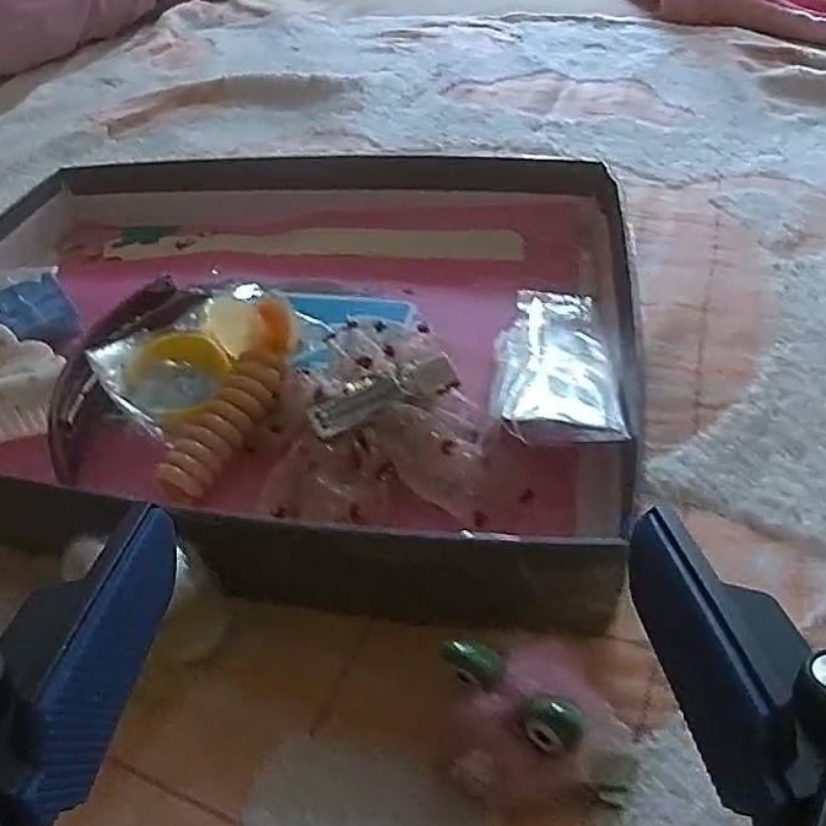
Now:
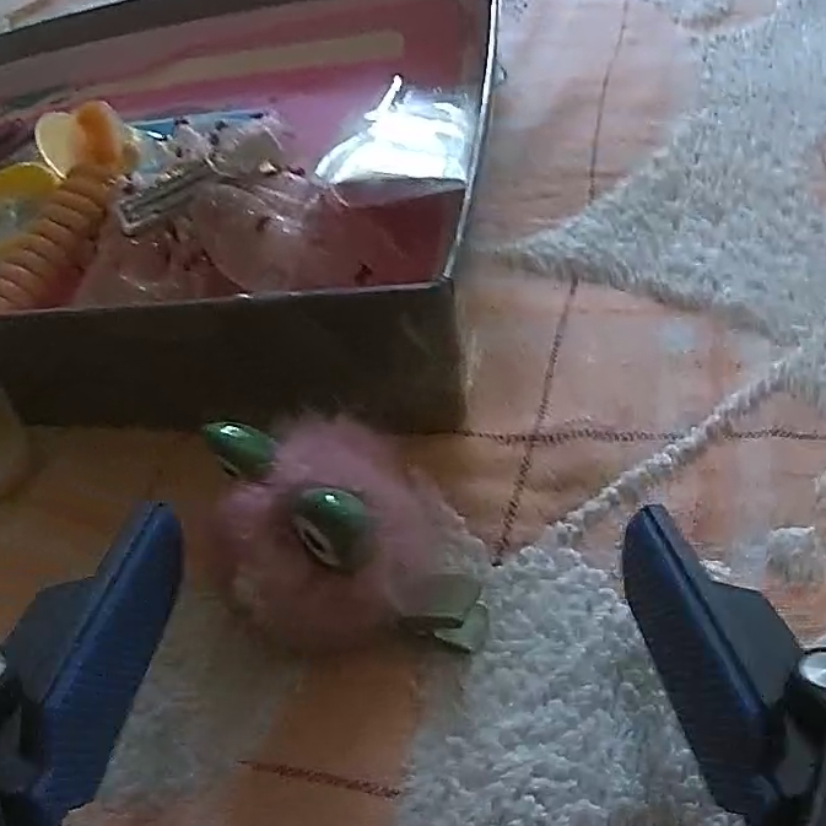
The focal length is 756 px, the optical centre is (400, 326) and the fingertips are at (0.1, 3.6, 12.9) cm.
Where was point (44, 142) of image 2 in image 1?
[219, 322]
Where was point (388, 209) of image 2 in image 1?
[556, 447]
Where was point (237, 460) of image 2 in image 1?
[476, 673]
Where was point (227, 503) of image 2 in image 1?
[469, 707]
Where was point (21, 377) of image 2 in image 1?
[251, 575]
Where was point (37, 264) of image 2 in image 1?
[215, 443]
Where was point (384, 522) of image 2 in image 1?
[588, 722]
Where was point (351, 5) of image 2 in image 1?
[475, 200]
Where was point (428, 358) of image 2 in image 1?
[601, 588]
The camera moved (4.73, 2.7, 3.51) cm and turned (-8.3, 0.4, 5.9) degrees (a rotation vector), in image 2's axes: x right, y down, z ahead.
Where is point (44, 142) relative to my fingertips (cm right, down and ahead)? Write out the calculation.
In image 1: (219, 322)
Lens distortion: too large to triangulate
Estimated depth ≈ 21.9 cm
Right of the camera ≈ -11.5 cm
Down from the camera ≈ -5.9 cm
Offset = (right, down, depth) - fingertips = (-11.5, -5.9, 21.9) - (0.1, 3.6, 12.9) = (-11.6, -9.5, 9.0) cm
Between the fingers? no
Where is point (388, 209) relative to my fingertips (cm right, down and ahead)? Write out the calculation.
In image 1: (556, 447)
Lens distortion: small
Corrected for the turn = (556, 447) rotated by (8.3, -0.4, -5.9) degrees = (555, 320)
Shift in x = 555 - 388 = 167 px
Pixels from centre = 555 - 400 = 155 px
Depth = (focal length * move right - pixels from centre * move ahead) / shift = (756 * 4.73 - 155 * 3.51) / 167 = (3575.88 - 544.05) / 167 = 3031.83 / 167 = 18.2 cm
Right of the camera = (x - centre x) * depth / focal length = (388 - 400) * 18.2 / 756 = -0.3 cm
Down from the camera = (y - centre y) * depth / focal length = (209 - 326) * 18.2 / 756 = -2.8 cm
Offset = (right, down, depth) - fingertips = (-0.3, -2.8, 18.2) - (0.1, 3.6, 12.9) = (-0.4, -6.4, 5.3) cm
Between the fingers? no
